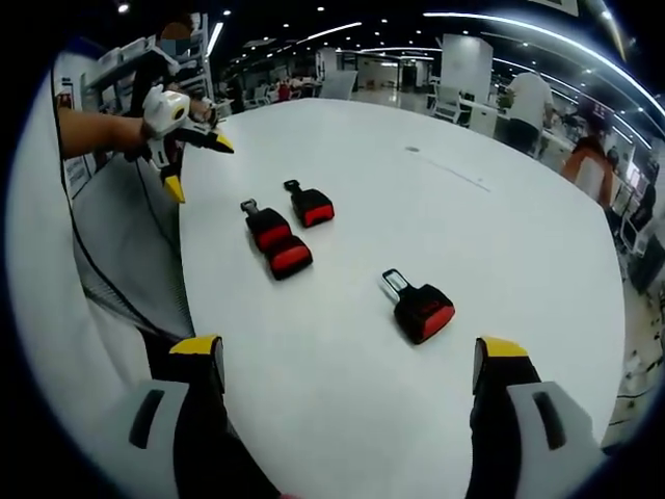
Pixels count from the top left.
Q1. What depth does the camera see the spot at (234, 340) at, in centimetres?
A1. 19.9 cm from the camera.

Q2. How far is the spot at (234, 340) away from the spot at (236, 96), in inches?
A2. 206.7 in or so.

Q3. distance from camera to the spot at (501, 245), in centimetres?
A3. I'd say 29.2 cm.

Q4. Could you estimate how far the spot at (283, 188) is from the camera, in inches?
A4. Somewhere near 16.8 in.

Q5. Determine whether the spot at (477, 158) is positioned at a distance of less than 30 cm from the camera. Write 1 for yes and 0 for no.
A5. 0

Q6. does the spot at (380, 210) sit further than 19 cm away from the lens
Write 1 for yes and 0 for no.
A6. 1

